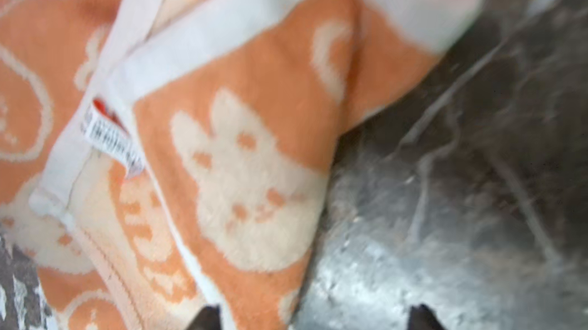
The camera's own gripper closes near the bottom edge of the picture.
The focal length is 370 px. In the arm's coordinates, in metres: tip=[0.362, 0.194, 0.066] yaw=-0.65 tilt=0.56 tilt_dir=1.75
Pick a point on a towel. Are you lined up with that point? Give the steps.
Towel: pixel (163, 69)
Spot straight below the gripper: (367, 238)
Gap right in the image ≈ -0.053 m
Gap up in the image ≈ 0.061 m
Image right, in the arm's axes = (cos(yaw), sin(yaw)) = (cos(-0.65), sin(-0.65)) = (0.796, -0.605)
Image up, in the arm's axes = (-sin(yaw), cos(yaw)) = (0.605, 0.796)
Move = gap right × image right + gap up × image up = -0.053 × (0.796, -0.605) + 0.061 × (0.605, 0.796) = (-0.005, 0.081) m
Goal = tip + move = (0.362, 0.194) + (-0.005, 0.081) = (0.357, 0.275) m
Length of the move = √((-0.005)² + 0.081²) = 0.081 m
Lined up (within 0.02 m)? 0.081 ≥ 0.02, so no
